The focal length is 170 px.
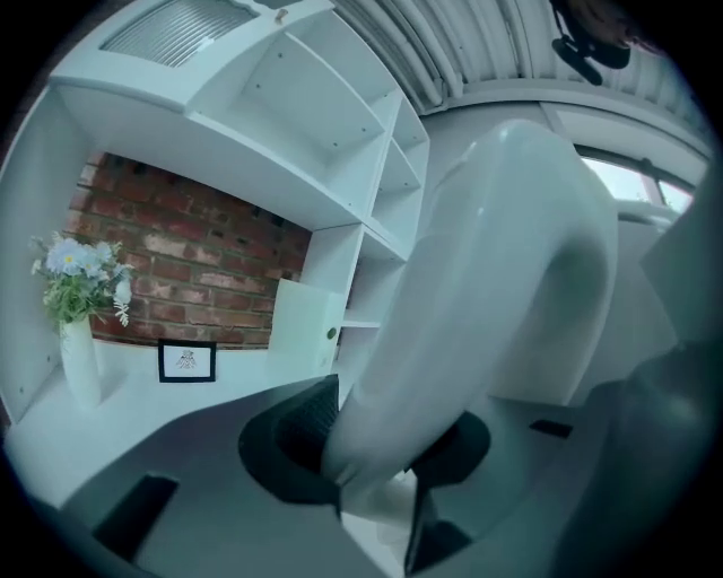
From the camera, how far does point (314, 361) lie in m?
0.337

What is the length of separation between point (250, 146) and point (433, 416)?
35.5 centimetres

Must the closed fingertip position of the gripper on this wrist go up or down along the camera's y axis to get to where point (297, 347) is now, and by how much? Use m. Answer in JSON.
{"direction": "down", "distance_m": 0.085}

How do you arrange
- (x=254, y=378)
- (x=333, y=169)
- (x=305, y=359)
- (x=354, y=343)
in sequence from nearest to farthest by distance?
(x=305, y=359), (x=254, y=378), (x=333, y=169), (x=354, y=343)

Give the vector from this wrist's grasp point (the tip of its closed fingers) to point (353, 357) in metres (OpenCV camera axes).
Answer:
(-0.046, 0.242, 0.596)

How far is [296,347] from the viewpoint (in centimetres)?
38.5

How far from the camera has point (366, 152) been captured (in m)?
0.440

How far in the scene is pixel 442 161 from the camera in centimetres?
97.1

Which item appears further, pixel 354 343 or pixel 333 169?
pixel 354 343

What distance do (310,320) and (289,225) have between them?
39.6 centimetres

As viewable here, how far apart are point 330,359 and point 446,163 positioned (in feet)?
4.466

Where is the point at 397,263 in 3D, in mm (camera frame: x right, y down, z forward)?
(135, -99, 641)

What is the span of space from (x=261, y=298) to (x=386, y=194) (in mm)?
696

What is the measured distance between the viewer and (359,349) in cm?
68.9

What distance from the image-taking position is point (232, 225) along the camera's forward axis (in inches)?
16.72

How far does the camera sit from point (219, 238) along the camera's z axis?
1.327 feet

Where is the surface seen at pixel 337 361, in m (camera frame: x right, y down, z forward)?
(-0.113, 0.334, 0.742)

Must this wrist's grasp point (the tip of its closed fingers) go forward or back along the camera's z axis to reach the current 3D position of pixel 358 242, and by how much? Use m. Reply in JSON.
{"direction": "forward", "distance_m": 0.300}

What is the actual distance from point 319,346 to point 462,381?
326 mm

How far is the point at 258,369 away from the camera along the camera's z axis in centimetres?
46.7

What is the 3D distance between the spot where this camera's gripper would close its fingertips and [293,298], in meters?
0.363

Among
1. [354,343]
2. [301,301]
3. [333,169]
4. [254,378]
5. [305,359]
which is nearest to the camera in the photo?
[305,359]

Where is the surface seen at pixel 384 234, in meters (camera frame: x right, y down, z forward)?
(0.066, -0.161, 0.481)

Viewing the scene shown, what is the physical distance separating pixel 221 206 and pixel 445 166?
128.7 cm

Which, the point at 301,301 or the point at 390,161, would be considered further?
the point at 390,161

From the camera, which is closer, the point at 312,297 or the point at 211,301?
the point at 312,297

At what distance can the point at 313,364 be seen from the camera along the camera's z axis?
33.8cm
